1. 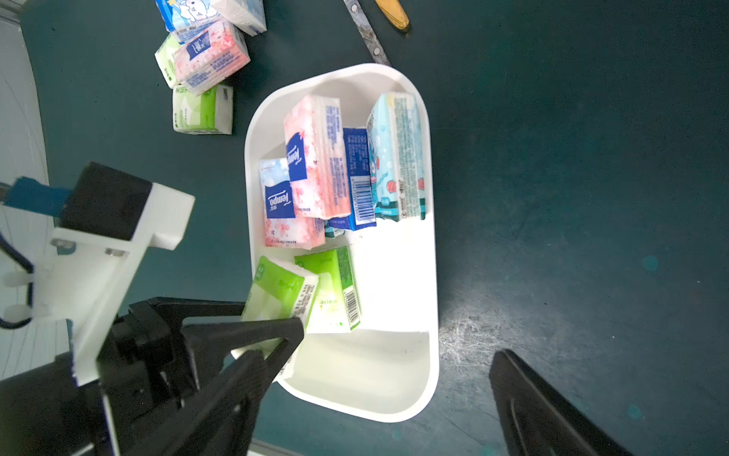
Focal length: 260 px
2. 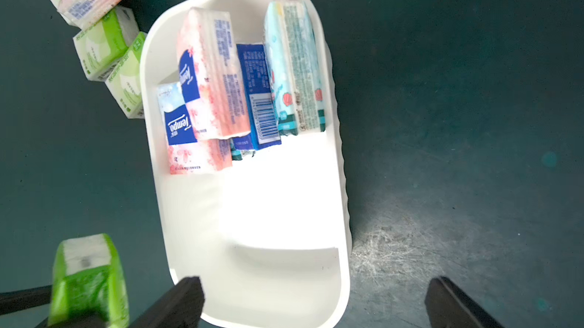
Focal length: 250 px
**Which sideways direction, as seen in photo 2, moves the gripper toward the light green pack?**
left

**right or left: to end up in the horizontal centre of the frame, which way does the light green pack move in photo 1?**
right

